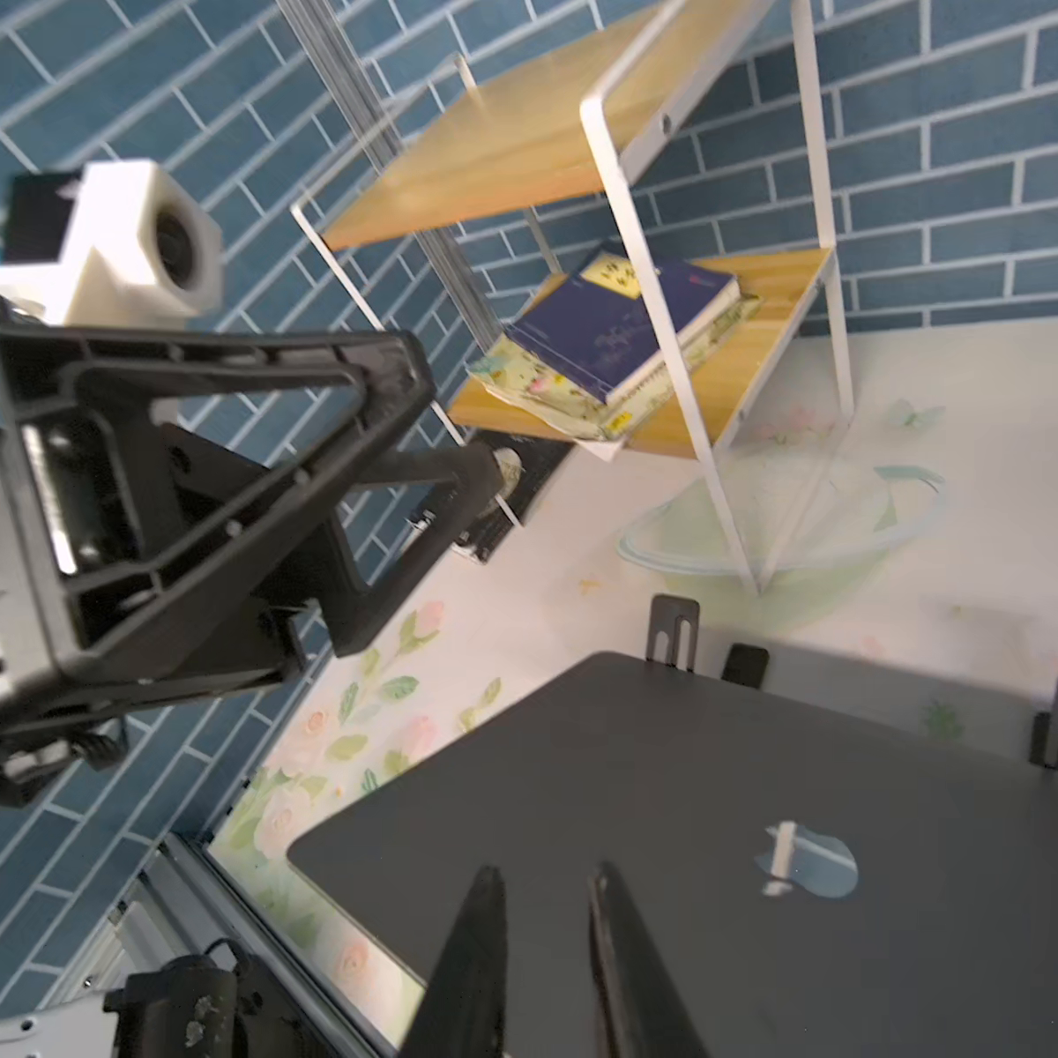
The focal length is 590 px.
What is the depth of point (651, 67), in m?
0.322
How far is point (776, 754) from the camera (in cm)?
25.9
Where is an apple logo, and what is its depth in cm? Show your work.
Location: (808, 862)
Opposite edges: (769, 858), (855, 861)
Size in the image = sqrt((855 - 769)^2 + (861 - 858)^2) = 86 px
Real size ≈ 2.9 cm
Depth = focal length * real size / size in the image = 590 * 2.9 / 86 = 19.9 cm
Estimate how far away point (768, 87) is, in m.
0.515
